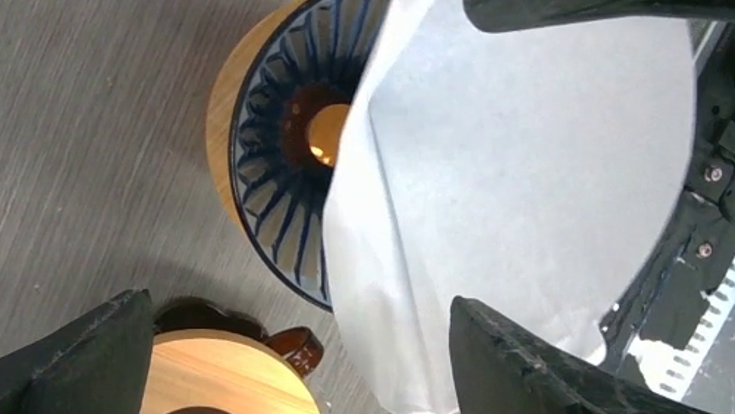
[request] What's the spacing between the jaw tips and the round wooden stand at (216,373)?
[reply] Approx. 140mm
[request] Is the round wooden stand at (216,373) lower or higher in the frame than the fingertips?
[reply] Lower
